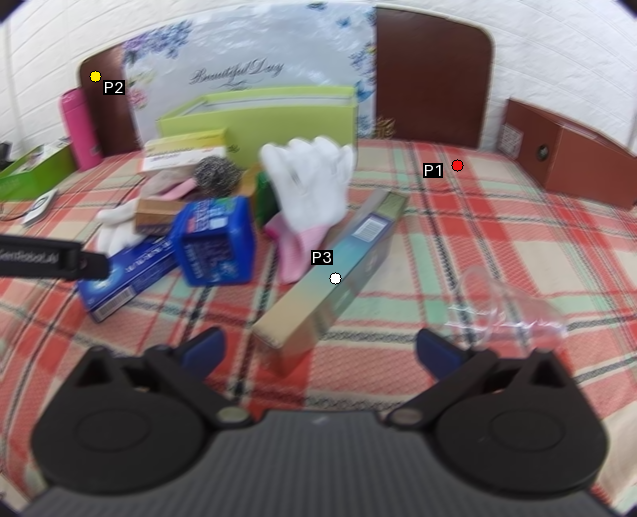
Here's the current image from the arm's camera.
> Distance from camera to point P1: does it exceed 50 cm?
no
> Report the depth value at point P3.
Close to 19.0 cm.
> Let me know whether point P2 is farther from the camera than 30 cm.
yes
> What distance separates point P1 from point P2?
Roughly 75.6 cm in a straight line.
